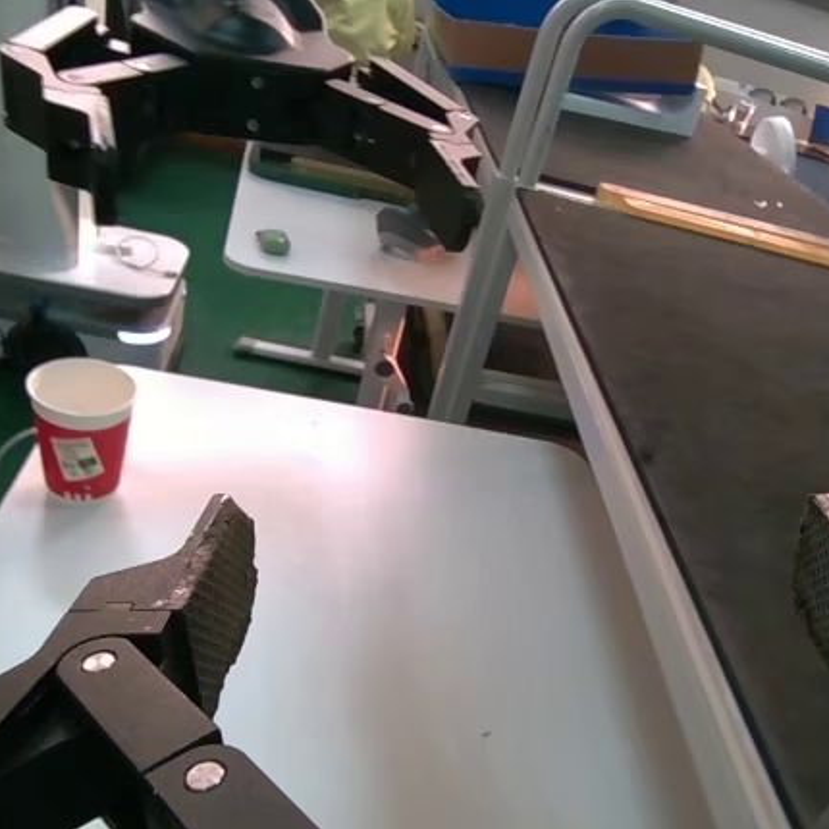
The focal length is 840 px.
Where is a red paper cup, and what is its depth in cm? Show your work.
Pixel: (81, 425)
Edge pixels: (80, 357), (80, 500)
Size in pixels = 500 - 357 = 143 px
Physical size ≈ 12.3 cm
Distance = focal length · physical size / size in pixels = 840 · 12.3 / 143 = 72.3 cm
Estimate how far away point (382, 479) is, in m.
0.87
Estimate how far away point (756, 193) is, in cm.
135.5
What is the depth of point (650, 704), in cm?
69.7
